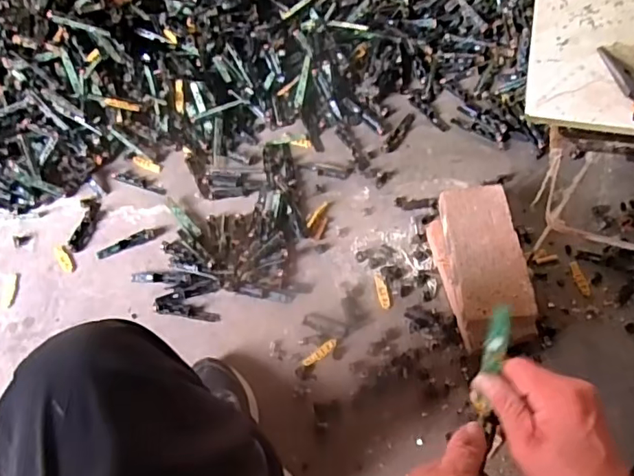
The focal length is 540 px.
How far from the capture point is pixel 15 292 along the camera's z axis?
2.947ft

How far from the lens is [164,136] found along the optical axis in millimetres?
993

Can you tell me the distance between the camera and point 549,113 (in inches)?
18.16

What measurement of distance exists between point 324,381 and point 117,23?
0.70m

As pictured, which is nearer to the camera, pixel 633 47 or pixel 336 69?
pixel 633 47

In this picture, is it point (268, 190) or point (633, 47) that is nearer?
point (633, 47)

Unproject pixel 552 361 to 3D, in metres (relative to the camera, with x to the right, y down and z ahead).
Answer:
(0.344, 0.180, 0.783)

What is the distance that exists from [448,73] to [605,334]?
1.758ft

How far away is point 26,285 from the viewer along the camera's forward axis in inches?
35.67

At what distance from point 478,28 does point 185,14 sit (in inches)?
21.54

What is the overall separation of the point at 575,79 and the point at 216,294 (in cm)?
60.2

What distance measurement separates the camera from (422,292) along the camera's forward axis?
84.8 cm

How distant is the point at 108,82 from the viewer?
979 millimetres

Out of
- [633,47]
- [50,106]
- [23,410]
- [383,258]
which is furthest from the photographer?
[50,106]

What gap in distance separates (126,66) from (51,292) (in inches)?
16.36

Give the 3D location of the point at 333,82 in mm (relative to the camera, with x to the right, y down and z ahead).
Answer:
(31, -285, 994)

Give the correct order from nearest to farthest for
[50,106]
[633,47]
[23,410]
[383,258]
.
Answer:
[23,410] → [633,47] → [383,258] → [50,106]

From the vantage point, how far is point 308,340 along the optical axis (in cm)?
83.2

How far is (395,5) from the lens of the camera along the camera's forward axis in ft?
3.48

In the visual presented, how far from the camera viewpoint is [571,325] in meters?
0.80

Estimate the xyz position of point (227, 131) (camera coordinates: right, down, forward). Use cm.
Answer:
(-16.4, -19.4, 100.0)

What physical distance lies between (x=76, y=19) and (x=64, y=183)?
0.28m

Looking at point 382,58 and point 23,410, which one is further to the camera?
point 382,58
